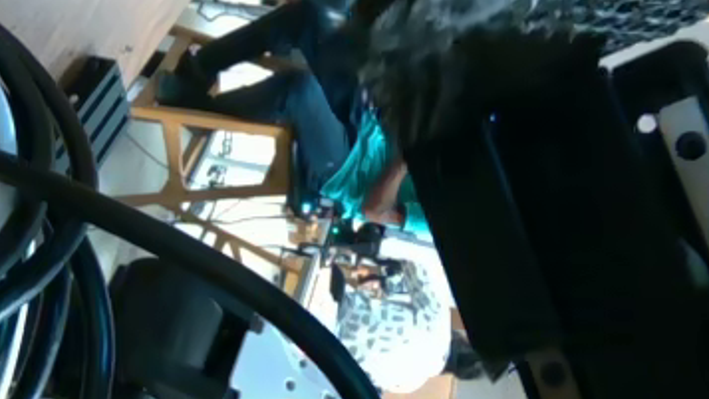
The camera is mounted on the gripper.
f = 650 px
Operator: I need to know: is the point at (84, 46) over 100 cm from the camera?
Robot: No.
Operator: From where this photo was taken, how far away is the point at (568, 384)? Tell me briefly.
Robot: In this image, the depth of the point at (568, 384) is roughly 13.9 cm.
Operator: How far is the point at (316, 151) from me, looking through this camera? Tell me briefly.
Robot: The point at (316, 151) appears at a camera distance of 206.1 cm.
Operator: What's the z-distance of the point at (298, 388) from the camera? Tell me briefly.
Robot: In this image, the depth of the point at (298, 388) is roughly 36.1 cm.
Operator: What depth would a depth sensor at the camera report for the point at (598, 384)? Tell me briefly.
Robot: Measured from the camera, the point at (598, 384) is 13.0 cm away.
Operator: If you measured straight from the point at (298, 388) to the point at (316, 151) with a ruler, what would you get? Tell me briefly.
Robot: Between the point at (298, 388) and the point at (316, 151), the distance is 172.1 cm.
